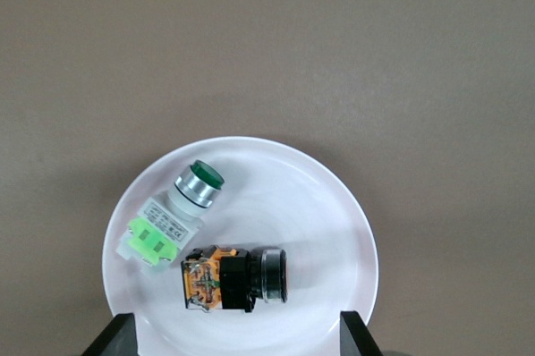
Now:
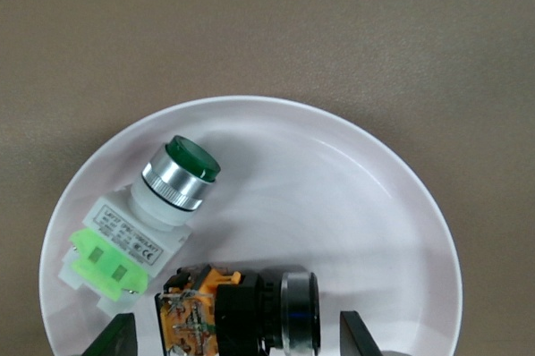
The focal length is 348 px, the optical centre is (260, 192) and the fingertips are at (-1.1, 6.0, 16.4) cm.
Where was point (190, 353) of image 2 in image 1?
[202, 301]
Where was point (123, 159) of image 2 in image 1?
[161, 174]
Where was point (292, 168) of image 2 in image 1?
[271, 182]
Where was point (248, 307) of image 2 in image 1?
[240, 269]
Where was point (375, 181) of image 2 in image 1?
[324, 191]
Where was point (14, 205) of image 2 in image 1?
[83, 204]
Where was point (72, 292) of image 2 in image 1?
[124, 262]
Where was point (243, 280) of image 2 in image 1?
[238, 254]
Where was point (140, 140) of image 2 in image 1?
[173, 162]
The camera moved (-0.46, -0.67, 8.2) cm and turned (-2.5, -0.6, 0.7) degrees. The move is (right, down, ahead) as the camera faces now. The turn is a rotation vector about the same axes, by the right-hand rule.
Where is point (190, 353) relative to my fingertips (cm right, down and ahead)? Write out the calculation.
In image 1: (202, 301)
Lens distortion: small
Corrected for the turn = (202, 301) rotated by (2.5, 0.6, -0.7) degrees = (208, 285)
Parallax in y = 285 - 353 = -68 px
Pixels from centre = 285 - 192 = 93 px
Depth = (focal length · move down - pixels from centre · move ahead) / parallax = (348 · (-0.67) - 93 · 8.2) / (-68) = (-233.16 - 762.6) / (-68) = -995.76 / (-68) = 14.6 cm
Right of the camera ≈ -3.0 cm
Down from the camera ≈ 6.9 cm
From the fingertips = (right, down, depth) - fingertips = (-3.0, 6.9, 14.6) - (-1.1, 6.0, 16.4) = (-1.9, 0.9, -1.8) cm
Between the fingers? yes
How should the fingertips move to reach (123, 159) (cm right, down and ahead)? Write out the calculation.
In image 1: (161, 174)
Lens distortion: small
Corrected for the turn = (161, 174) rotated by (2.5, 0.6, -0.7) degrees = (164, 160)
Parallax in x = 164 - 123 = 41 px
Pixels from centre = 164 - 260 = -96 px
Depth = (focal length · move right - pixels from centre · move ahead) / parallax = (348 · (-0.46) - (-96) · 8.2) / 41 = (-160.08 - (-787.2)) / 41 = 627.12 / 41 = 15.3 cm
Right of the camera = (x - centre x) · depth / focal length = (123 - 260) · 15.3 / 348 = -6.0 cm
Down from the camera = (y - centre y) · depth / focal length = (159 - 192) · 15.3 / 348 = -1.5 cm
From the fingertips = (right, down, depth) - fingertips = (-6.0, -1.5, 15.3) - (-1.1, 6.0, 16.4) = (-4.9, -7.5, -1.1) cm
Between the fingers? no
